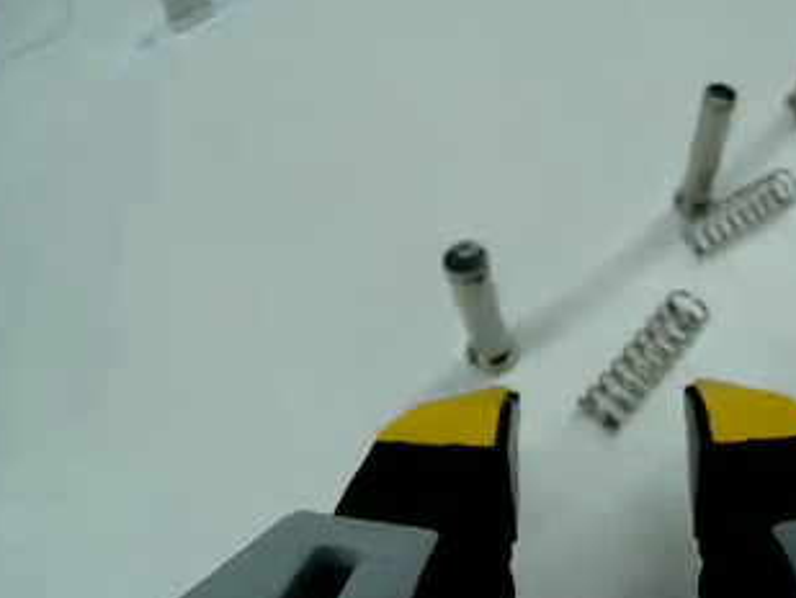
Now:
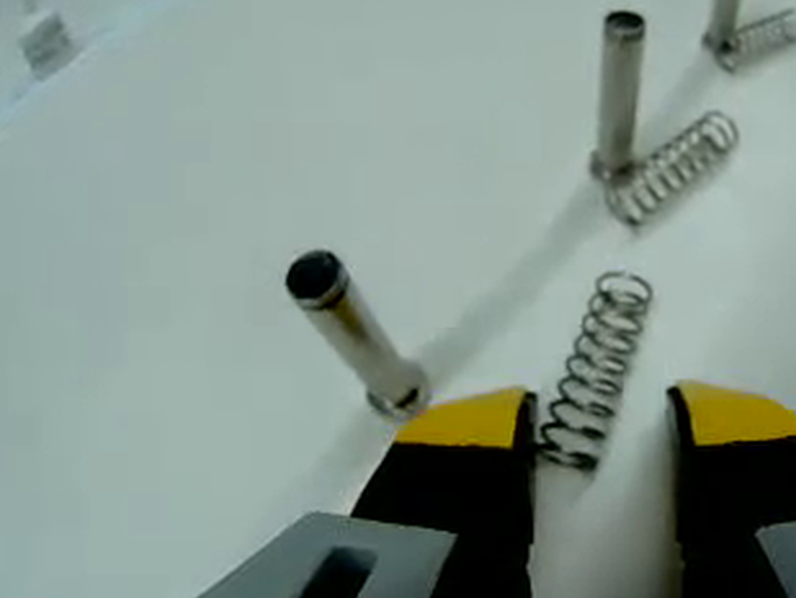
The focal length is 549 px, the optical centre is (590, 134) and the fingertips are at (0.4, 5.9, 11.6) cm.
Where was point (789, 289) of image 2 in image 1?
out of view
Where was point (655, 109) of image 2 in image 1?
[735, 159]
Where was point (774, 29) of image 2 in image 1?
out of view
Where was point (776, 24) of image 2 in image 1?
out of view
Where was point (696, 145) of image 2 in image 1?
[764, 195]
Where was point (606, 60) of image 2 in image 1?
[701, 121]
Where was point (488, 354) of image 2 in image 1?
[565, 337]
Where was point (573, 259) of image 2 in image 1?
[646, 274]
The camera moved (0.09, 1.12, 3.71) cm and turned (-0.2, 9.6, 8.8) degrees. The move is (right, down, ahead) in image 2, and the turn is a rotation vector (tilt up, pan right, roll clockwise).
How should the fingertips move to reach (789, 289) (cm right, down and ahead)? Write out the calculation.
Same point in image 1: out of view, so can't triangulate
Estimated depth ≈ 14.9 cm
Right of the camera ≈ 5.9 cm
Down from the camera ≈ 4.6 cm
From the fingertips = (right, down, depth) - fingertips = (5.9, 4.6, 14.9) - (0.4, 5.9, 11.6) = (5.5, -1.3, 3.3) cm
Would the fingertips close on that exact spot? no
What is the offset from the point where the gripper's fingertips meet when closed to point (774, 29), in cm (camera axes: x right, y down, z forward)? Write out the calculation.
Same point in image 1: out of view, so can't triangulate
Estimated depth ≈ 23.6 cm
Right of the camera ≈ 8.3 cm
Down from the camera ≈ -4.7 cm
From the fingertips = (right, down, depth) - fingertips = (8.3, -4.7, 23.6) - (0.4, 5.9, 11.6) = (7.9, -10.6, 12.0) cm
Would the fingertips close on that exact spot? no
